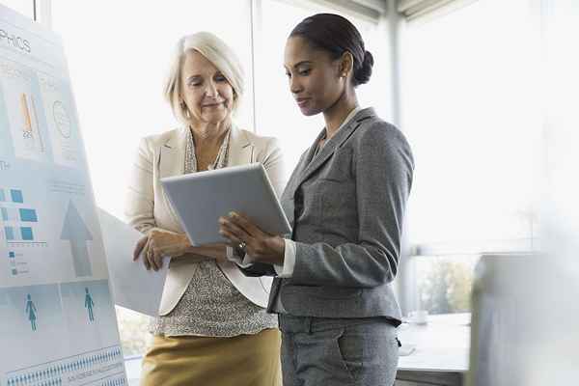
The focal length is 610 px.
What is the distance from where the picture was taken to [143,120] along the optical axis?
3.10 meters

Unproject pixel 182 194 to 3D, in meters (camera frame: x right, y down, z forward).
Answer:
(-0.23, 0.00, 1.35)

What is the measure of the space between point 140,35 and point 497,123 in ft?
7.23

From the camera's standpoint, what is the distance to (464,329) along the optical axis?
9.12ft

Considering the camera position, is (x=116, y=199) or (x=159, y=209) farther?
(x=116, y=199)

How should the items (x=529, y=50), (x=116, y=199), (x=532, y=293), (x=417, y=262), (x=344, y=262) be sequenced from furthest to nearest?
(x=417, y=262) → (x=529, y=50) → (x=116, y=199) → (x=344, y=262) → (x=532, y=293)

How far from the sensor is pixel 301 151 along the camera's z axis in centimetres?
397

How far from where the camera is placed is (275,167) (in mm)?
1821

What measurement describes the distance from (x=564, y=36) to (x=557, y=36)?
167 millimetres

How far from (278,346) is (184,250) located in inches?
16.3

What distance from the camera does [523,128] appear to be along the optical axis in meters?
3.66

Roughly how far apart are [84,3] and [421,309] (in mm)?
2939

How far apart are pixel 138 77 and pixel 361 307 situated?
2.24 m

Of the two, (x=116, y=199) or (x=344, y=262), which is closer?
(x=344, y=262)

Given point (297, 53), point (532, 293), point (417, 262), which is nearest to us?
point (532, 293)

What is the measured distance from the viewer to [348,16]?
170 inches

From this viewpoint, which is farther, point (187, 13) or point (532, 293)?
point (187, 13)

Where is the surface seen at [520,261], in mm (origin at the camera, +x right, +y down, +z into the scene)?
(145, 43, 386)

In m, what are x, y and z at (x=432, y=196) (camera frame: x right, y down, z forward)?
(1.00, 0.02, 4.26)

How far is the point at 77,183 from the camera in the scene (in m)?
1.52

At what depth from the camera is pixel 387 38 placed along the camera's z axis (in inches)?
177

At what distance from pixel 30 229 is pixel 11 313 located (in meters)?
0.19

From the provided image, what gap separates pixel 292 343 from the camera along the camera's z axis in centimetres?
133
